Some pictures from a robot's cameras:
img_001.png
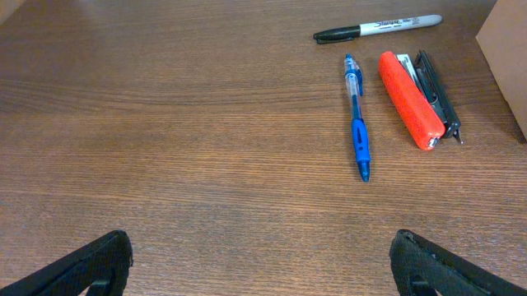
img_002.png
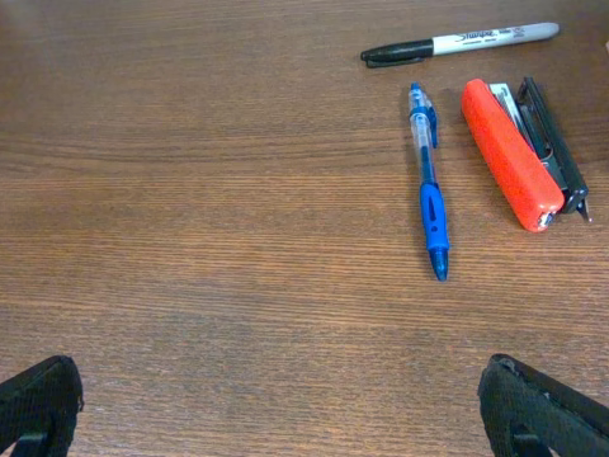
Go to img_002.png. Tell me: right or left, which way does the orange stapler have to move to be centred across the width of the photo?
left
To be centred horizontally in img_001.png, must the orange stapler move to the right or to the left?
left
